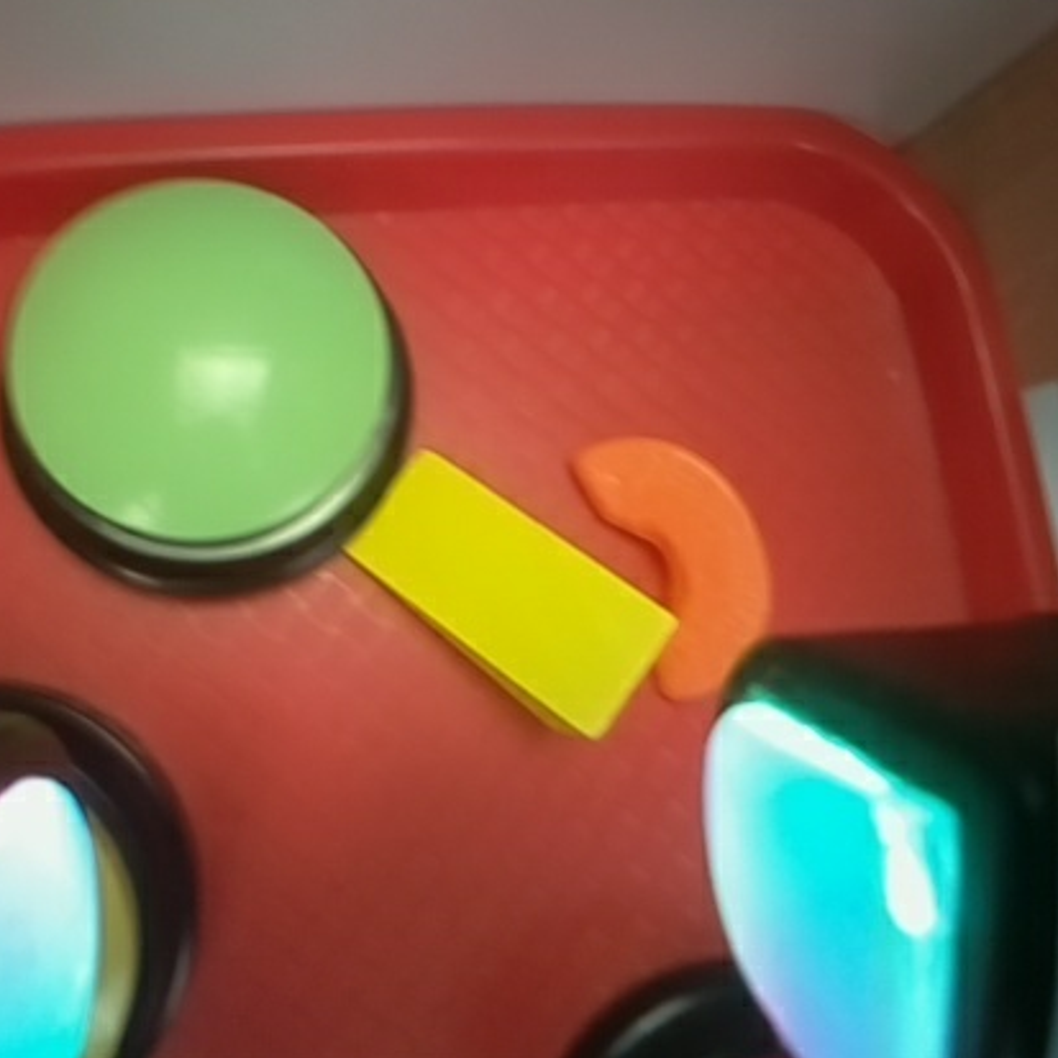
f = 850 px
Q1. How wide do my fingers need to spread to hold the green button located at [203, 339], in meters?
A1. To fit around the green button located at [203, 339], the fingers should spread 0.070 m.

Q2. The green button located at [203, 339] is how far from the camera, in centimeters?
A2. From the viewpoint of this photo, the green button located at [203, 339] is 15.2 cm away.

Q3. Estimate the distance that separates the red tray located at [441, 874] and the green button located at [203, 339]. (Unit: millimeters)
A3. The distance from the red tray located at [441, 874] to the green button located at [203, 339] is 119 mm.

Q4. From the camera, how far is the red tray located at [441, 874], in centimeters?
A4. Along the camera's viewing axis, the red tray located at [441, 874] is 17.4 cm out.

